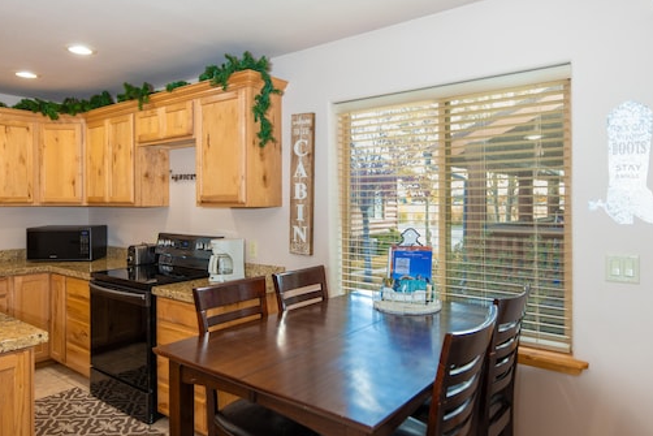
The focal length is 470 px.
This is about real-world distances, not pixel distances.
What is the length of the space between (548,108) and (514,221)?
56 cm

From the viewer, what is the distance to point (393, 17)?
2.55 m

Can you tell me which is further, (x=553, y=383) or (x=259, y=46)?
(x=259, y=46)

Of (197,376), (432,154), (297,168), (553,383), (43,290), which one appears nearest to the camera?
(197,376)

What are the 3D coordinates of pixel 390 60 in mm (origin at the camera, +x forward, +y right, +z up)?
(2677, 365, 895)

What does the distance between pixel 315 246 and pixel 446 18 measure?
1.51 m

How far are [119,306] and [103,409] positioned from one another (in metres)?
0.74

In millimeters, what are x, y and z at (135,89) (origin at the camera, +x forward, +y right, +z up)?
(3574, -1467, 990)

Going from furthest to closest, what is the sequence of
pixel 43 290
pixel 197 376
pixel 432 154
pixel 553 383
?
pixel 43 290 → pixel 432 154 → pixel 553 383 → pixel 197 376

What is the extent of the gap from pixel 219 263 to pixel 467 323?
5.44 ft

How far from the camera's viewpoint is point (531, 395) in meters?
2.23

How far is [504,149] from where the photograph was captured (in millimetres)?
2361

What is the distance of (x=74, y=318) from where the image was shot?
3.60 metres

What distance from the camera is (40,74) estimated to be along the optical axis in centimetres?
355

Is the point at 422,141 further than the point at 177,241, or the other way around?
the point at 177,241

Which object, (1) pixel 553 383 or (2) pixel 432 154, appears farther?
(2) pixel 432 154

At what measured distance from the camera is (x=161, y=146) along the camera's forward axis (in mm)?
3711

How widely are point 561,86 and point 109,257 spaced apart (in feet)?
12.9

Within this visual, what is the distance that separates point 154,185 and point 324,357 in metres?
2.77

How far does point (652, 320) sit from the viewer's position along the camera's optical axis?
195 centimetres

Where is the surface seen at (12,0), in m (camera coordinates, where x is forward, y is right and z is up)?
(2.27, -1.54, 1.06)

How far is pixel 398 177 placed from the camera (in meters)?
2.73

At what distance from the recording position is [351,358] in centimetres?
157
